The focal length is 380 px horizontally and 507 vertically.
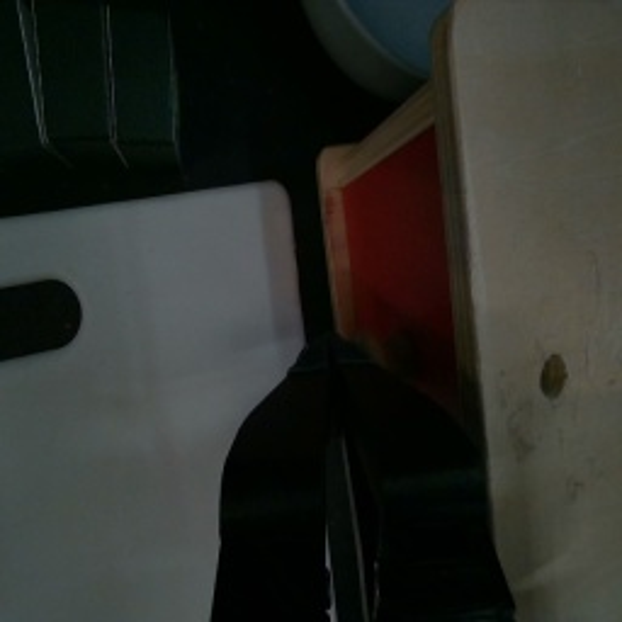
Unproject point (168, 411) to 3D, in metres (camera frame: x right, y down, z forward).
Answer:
(-0.066, 0.035, 0.175)

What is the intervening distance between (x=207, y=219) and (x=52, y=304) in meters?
0.070

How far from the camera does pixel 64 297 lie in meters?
0.160

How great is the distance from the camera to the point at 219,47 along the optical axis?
0.177 m

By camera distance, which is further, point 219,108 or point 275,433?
point 219,108

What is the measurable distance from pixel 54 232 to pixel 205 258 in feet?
0.202

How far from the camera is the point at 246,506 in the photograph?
0.070 meters

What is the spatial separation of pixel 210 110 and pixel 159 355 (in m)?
0.088

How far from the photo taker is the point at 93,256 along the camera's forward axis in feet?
0.534

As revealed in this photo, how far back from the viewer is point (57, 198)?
15.9 cm

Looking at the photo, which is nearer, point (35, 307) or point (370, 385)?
point (370, 385)

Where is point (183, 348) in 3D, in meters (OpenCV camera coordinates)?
(-0.059, 0.013, 0.176)

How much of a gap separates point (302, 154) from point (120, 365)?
0.373ft

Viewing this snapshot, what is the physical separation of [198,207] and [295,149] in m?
0.053

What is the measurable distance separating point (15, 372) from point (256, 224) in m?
0.112

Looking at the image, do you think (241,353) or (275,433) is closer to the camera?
(275,433)

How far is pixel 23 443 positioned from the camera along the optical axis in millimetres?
158

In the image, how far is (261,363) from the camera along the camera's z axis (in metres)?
0.188

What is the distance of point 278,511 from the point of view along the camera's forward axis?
7.0 centimetres

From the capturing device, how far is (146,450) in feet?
0.568

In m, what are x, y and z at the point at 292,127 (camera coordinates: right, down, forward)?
(-0.009, -0.068, 0.188)
